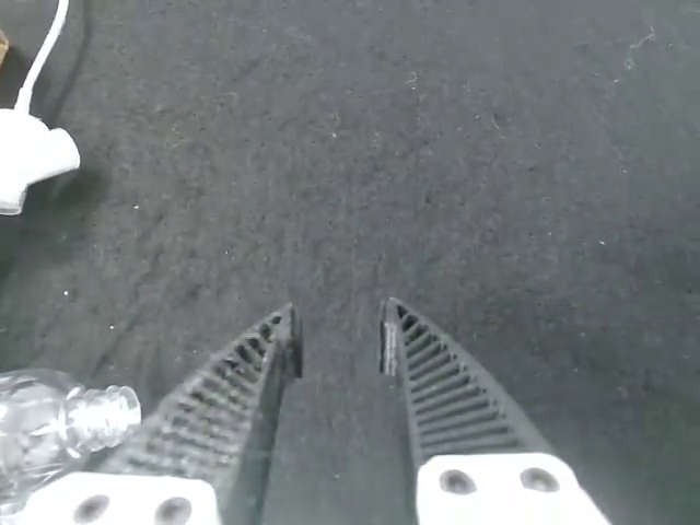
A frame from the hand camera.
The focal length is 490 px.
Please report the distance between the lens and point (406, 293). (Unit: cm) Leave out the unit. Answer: 19.9
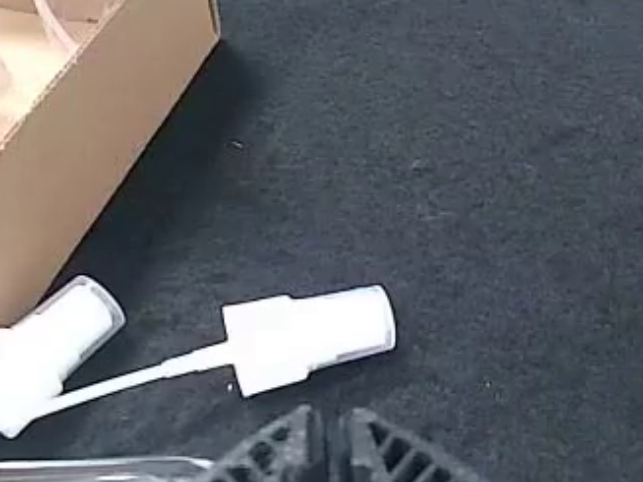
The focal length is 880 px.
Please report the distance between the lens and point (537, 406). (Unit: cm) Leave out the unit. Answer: 21.6
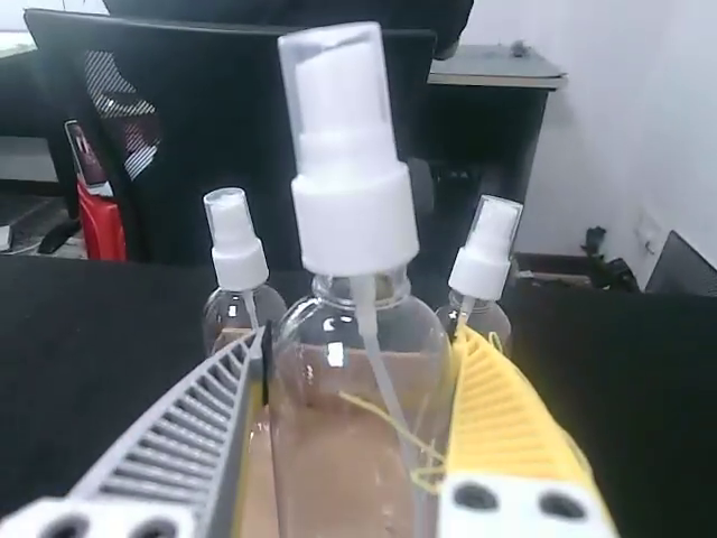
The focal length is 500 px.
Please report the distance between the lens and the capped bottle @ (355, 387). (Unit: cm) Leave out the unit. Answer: 10.8
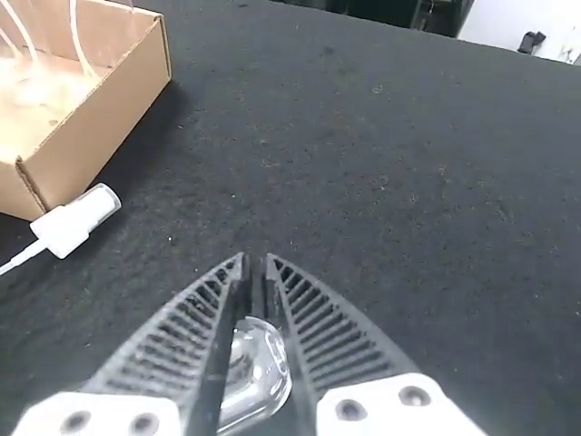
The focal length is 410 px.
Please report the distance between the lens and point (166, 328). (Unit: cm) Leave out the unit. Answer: 10.0
